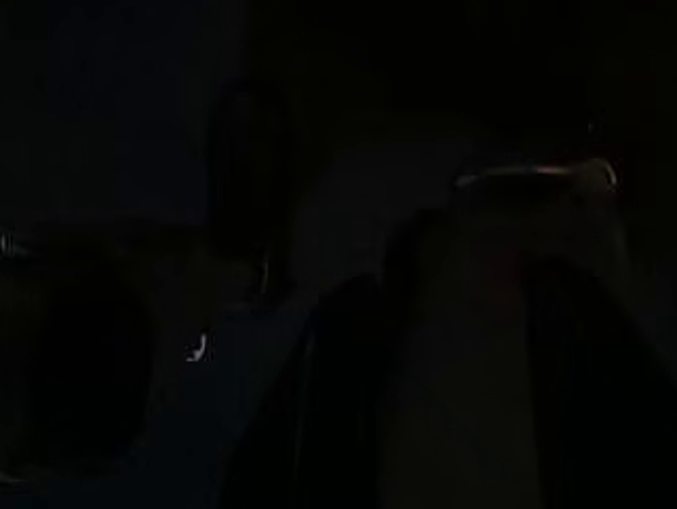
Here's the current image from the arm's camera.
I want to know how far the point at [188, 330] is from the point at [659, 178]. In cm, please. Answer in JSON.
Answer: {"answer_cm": 33}
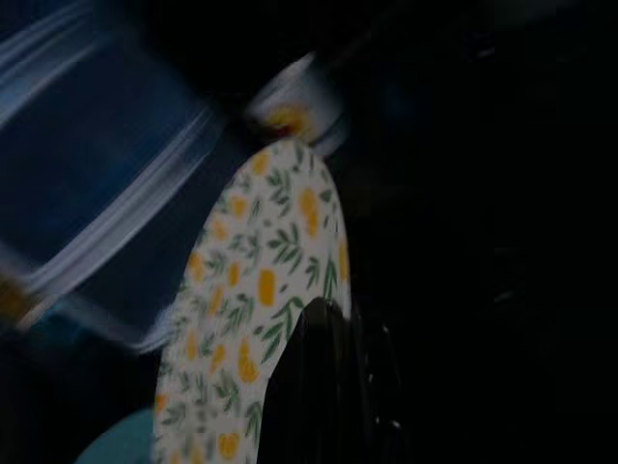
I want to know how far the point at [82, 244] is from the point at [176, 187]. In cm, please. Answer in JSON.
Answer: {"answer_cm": 9}
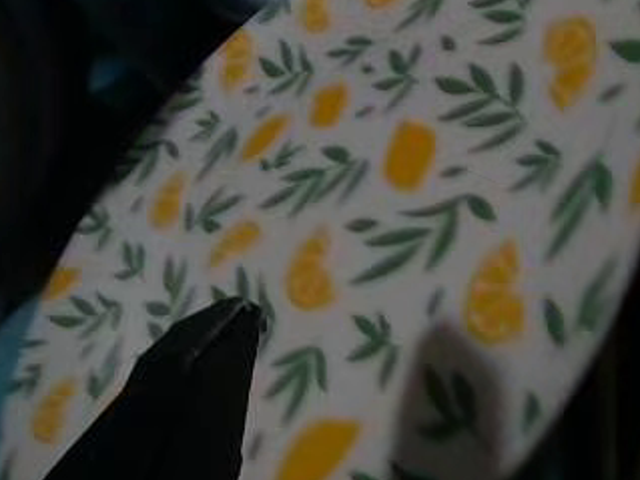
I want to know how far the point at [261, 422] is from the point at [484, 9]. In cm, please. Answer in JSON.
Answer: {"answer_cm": 12}
